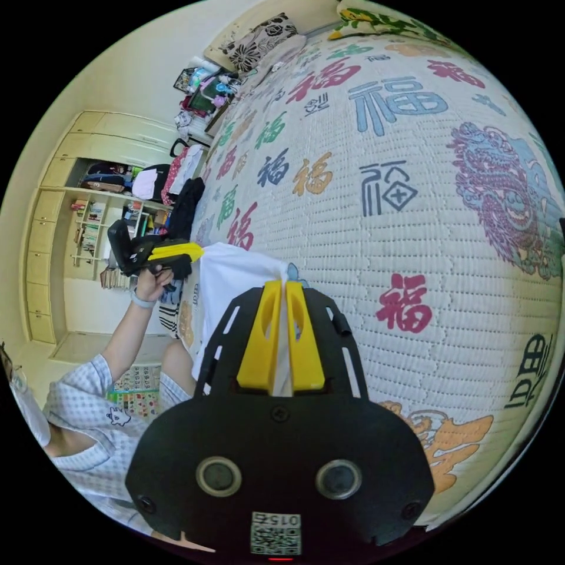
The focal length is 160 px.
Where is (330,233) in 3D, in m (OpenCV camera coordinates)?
(0.043, -0.047, 0.137)

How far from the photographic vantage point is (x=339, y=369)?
2.46 inches

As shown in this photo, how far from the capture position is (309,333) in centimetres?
7.8

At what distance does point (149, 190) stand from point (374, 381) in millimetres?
1850

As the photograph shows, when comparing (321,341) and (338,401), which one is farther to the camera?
(321,341)

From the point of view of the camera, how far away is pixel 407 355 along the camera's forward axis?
0.285 feet

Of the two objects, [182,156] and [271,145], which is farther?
[182,156]

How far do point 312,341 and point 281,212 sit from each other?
0.158m

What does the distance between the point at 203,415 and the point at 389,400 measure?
121mm

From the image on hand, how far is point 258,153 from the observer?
0.789ft

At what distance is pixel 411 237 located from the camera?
9.0 centimetres

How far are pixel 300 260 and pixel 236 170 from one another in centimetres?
28.5

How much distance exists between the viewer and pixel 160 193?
109.9 centimetres

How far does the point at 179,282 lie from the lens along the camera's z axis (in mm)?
539

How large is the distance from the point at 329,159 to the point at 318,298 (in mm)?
147

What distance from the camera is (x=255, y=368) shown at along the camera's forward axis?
0.064 meters

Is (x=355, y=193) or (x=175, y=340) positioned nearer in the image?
(x=355, y=193)

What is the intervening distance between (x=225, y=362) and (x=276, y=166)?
0.801 ft

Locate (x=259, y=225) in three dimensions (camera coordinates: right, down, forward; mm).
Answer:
(-29, -82, 211)

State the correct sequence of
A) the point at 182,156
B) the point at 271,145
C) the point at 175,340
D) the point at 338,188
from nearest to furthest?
the point at 338,188
the point at 271,145
the point at 175,340
the point at 182,156

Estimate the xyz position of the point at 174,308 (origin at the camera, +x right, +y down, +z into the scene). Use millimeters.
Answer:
(-416, 80, 558)

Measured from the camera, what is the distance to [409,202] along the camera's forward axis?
0.295 ft

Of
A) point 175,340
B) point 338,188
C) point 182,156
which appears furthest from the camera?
point 182,156
